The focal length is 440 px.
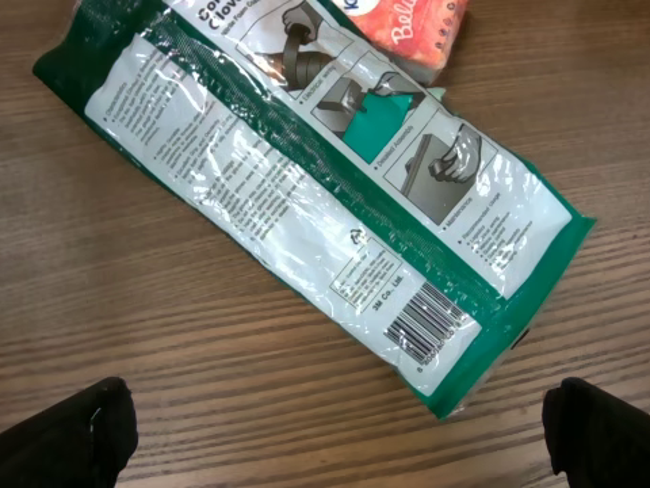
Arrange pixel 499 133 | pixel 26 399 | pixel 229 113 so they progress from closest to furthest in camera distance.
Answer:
pixel 229 113 → pixel 26 399 → pixel 499 133

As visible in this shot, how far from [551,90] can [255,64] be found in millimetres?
194

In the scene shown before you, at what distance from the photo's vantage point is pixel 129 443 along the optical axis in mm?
97

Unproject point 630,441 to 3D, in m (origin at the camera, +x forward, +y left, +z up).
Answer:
(0.070, -0.051, -0.033)

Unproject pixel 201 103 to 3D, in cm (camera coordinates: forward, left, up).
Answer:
(21.9, 6.1, 6.9)

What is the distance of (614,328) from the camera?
274 mm

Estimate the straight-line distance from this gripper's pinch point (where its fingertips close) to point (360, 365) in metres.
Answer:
0.168

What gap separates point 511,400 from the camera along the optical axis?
26.5 centimetres

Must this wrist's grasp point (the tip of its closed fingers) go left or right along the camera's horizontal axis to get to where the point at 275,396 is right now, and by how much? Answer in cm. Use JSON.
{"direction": "left", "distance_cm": 3.2}

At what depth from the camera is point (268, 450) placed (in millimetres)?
251

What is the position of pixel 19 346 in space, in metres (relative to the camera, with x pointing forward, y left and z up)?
(0.242, 0.164, -0.055)

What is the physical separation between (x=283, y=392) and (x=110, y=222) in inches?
5.36

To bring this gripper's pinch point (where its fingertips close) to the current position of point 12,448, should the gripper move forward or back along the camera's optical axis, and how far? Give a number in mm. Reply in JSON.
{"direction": "back", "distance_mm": 29}

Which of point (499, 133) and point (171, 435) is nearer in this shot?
point (171, 435)

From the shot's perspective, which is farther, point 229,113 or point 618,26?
point 618,26

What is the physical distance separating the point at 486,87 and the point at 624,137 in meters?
0.101

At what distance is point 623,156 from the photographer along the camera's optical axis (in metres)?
0.281

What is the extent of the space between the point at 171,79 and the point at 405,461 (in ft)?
0.807

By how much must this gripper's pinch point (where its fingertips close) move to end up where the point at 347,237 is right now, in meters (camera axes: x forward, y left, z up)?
(0.127, -0.008, 0.037)

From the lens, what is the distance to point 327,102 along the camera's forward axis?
21.4 centimetres

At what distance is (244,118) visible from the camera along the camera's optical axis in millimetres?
217

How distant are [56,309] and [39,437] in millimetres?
202

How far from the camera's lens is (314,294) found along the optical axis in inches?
8.95

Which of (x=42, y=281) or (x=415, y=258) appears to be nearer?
(x=415, y=258)

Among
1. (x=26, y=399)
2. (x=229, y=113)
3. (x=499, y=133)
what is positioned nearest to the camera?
(x=229, y=113)

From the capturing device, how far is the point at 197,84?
0.217 metres

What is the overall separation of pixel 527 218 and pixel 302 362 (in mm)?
148
